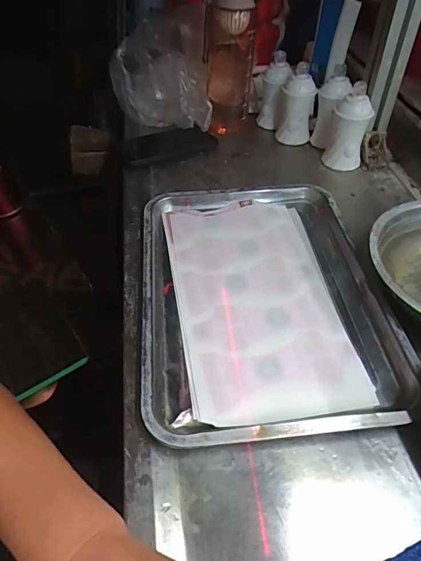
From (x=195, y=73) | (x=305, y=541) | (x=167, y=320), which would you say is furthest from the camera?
(x=195, y=73)

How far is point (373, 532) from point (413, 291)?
0.812 feet

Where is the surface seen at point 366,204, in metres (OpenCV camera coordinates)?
(0.225, -0.109, 0.558)

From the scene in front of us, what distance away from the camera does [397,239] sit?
467 millimetres

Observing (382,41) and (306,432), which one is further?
(382,41)

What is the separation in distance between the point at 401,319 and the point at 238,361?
0.17m

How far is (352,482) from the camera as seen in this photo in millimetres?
311

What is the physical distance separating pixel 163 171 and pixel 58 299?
272 mm

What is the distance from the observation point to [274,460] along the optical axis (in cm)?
32.0

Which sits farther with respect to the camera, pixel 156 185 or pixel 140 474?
pixel 156 185

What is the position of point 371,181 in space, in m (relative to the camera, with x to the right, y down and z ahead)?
(0.250, -0.153, 0.600)

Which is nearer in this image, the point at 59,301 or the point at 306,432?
the point at 306,432

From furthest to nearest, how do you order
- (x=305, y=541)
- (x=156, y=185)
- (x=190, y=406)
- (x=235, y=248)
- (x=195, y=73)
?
(x=195, y=73) → (x=156, y=185) → (x=235, y=248) → (x=190, y=406) → (x=305, y=541)

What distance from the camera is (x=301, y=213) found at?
1.757 feet

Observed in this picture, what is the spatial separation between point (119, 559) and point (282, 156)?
1.985 ft

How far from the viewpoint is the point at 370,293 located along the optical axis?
16.64 inches

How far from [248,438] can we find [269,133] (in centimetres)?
55.4

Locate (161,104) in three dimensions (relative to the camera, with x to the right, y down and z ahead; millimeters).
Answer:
(-87, -316, 692)

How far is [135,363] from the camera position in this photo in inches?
14.77

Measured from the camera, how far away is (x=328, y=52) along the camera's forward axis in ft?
2.44

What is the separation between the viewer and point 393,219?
45.5cm

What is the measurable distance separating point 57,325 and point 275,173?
0.43 metres

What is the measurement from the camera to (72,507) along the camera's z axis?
224 mm
